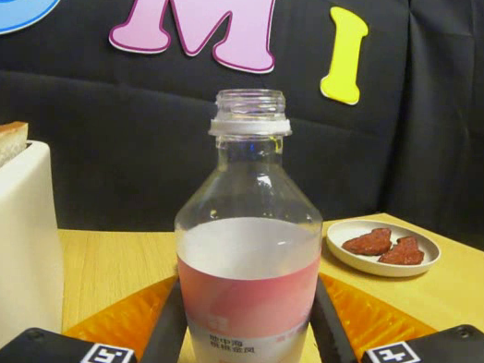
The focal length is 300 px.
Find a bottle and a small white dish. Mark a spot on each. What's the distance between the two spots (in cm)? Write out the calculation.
Bottle: at (248, 219), depth ~ 10.2 cm
Small white dish: at (351, 228), depth ~ 50.2 cm
Difference in the image plane ~ 21.2 cm
Depth difference = 50.2 - 10.2 = 40.0 cm
Total distance = sqrt(difference in the image plane**2 + depth difference**2) = sqrt(21.2**2 + 40.0**2) = 45.3 cm
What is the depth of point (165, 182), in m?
0.517
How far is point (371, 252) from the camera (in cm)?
41.2
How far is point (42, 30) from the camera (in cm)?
34.7
